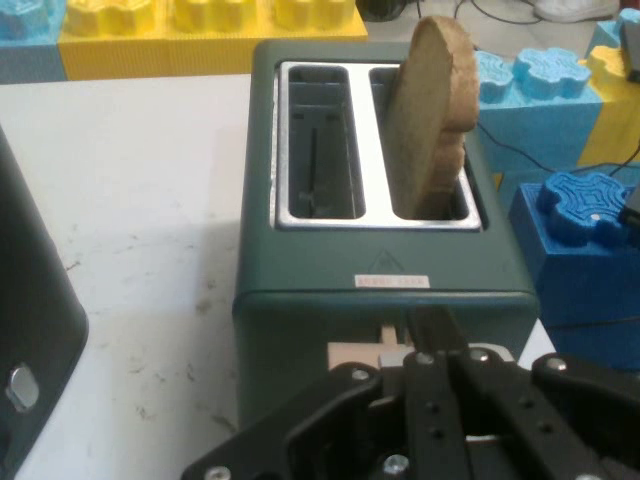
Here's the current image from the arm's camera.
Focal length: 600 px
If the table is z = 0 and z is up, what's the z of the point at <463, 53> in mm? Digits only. 205
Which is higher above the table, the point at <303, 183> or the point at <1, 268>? point at <1, 268>
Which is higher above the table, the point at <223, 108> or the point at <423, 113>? point at <423, 113>
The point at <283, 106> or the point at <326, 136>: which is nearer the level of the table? point at <326, 136>
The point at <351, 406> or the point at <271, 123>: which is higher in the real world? point at <351, 406>
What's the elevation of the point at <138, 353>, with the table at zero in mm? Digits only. 0
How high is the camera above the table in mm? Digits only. 339
